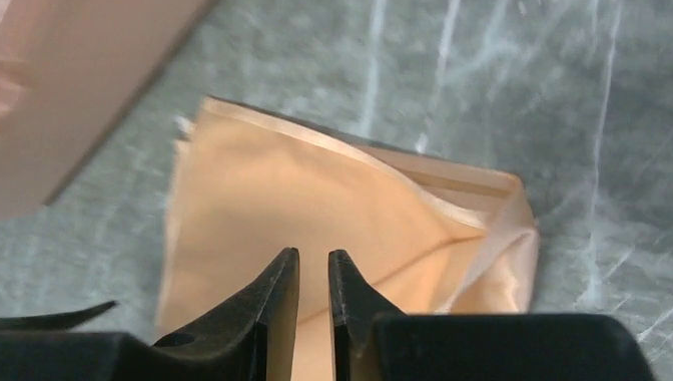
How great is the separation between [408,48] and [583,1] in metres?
0.078

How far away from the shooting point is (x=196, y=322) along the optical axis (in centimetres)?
8.6

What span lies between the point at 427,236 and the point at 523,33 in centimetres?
10.4

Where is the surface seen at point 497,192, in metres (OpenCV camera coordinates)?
(0.075, 0.001, 0.204)

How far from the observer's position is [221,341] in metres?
0.071

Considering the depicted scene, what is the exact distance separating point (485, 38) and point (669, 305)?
5.38 inches

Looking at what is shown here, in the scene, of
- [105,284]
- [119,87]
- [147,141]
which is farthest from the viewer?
[105,284]

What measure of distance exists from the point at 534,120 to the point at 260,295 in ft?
0.502

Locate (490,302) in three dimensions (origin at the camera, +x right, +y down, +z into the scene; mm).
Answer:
(71, 52, 200)

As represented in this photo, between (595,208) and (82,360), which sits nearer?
(82,360)

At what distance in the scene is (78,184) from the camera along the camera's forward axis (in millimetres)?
394

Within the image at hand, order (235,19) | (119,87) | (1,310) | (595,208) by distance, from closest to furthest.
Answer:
(595,208) → (235,19) → (119,87) → (1,310)

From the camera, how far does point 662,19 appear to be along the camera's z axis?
0.169 m

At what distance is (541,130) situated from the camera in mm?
194

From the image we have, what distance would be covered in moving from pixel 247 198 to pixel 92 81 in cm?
12.8

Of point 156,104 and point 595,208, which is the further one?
point 156,104

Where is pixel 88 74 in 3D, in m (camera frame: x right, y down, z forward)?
(-0.157, -0.073, 0.273)

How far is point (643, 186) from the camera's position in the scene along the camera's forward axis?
0.577 ft

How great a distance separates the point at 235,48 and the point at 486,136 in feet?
0.556

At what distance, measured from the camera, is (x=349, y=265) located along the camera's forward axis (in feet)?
0.400

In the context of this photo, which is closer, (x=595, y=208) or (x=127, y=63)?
(x=595, y=208)

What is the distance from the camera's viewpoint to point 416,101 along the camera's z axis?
0.223 metres

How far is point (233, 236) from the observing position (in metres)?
0.295
